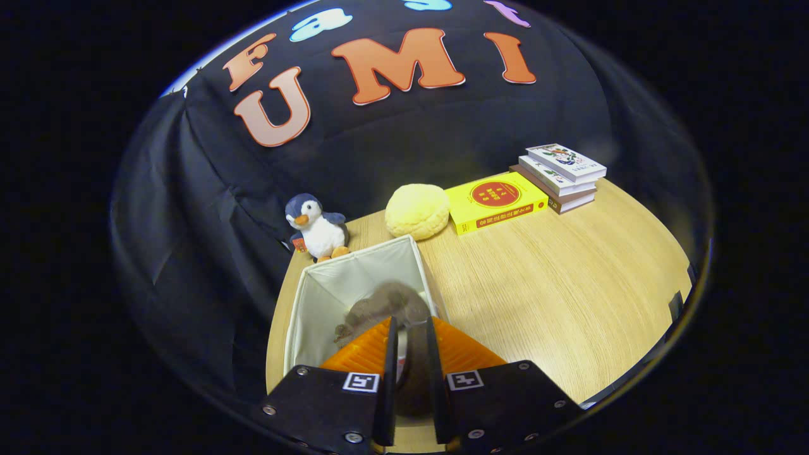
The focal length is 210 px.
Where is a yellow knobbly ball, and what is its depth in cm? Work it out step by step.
Pixel: (417, 210)
Edges: (385, 212), (449, 212)
Size in pixels = 449 − 385 = 64 px
True size ≈ 14.8 cm
Depth = focal length × true size ÷ size in pixels = 210 × 14.8 ÷ 64 = 48.6 cm
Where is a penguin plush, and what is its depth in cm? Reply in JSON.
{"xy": [321, 228], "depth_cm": 51.7}
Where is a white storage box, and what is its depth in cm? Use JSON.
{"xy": [338, 282], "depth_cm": 33.1}
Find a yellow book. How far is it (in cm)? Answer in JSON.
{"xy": [498, 198], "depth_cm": 49.6}
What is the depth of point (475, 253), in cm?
43.1
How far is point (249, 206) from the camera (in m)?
0.693
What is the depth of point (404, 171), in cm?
68.2
